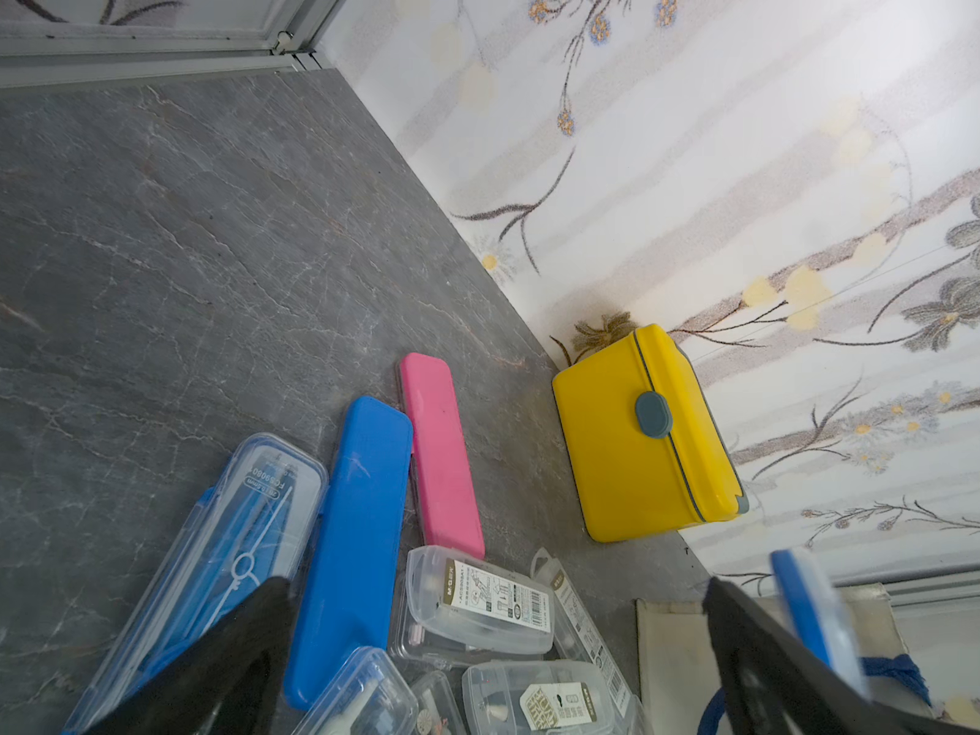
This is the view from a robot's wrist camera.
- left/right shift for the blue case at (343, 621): left 7.9 centimetres
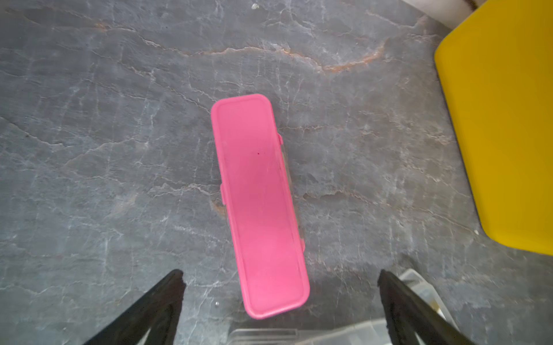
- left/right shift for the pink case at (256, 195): left 1.8 centimetres
